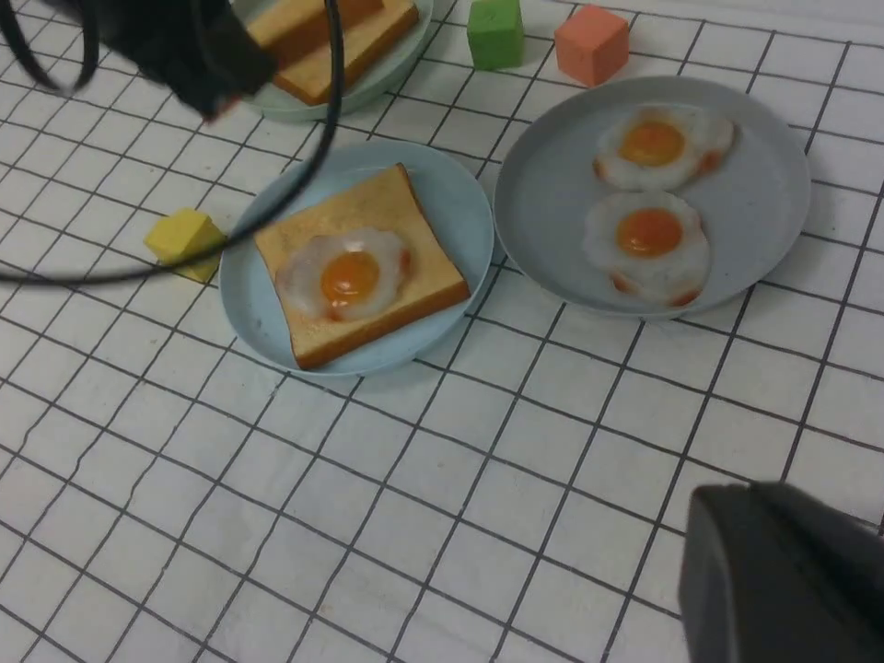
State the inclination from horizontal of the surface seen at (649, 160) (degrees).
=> 5
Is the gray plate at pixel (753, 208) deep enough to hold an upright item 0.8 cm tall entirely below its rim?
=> yes
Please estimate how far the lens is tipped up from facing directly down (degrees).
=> 34
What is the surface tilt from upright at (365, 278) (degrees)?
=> 82
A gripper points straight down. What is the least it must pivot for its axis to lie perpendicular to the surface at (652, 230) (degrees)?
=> 2
